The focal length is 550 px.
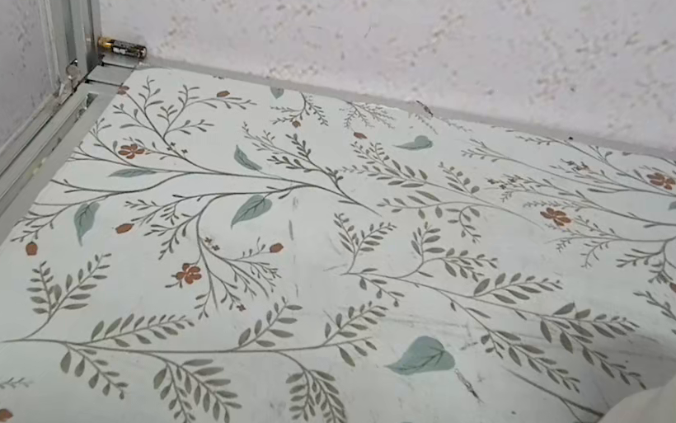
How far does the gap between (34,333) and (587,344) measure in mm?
255

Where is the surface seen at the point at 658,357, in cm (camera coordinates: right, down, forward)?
(14.0, 6.3, 29.2)

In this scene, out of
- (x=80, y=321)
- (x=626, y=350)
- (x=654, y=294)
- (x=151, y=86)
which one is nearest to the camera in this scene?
(x=80, y=321)

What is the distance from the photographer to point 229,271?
0.28m

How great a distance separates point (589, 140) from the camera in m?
0.43

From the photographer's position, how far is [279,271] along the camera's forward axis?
11.16 inches

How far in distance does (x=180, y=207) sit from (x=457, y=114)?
227mm

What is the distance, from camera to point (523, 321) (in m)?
0.29

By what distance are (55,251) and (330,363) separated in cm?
14.9

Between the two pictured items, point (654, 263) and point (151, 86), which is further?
point (151, 86)

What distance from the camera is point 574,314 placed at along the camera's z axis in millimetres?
302

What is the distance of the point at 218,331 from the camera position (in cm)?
25.0

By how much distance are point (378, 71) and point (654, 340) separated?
0.26m

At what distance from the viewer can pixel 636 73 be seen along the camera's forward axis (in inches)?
18.32

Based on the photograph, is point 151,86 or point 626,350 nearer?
point 626,350

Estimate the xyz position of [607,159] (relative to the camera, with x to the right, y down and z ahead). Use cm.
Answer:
(16.7, -3.2, 41.1)

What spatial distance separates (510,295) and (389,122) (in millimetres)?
148

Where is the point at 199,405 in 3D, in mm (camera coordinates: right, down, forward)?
(-59, 76, 222)

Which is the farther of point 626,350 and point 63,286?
point 626,350

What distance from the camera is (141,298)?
254 mm

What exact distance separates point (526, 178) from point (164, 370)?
0.25m

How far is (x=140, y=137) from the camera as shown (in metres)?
0.35

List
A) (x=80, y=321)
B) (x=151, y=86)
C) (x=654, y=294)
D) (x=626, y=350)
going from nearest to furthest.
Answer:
(x=80, y=321)
(x=626, y=350)
(x=654, y=294)
(x=151, y=86)
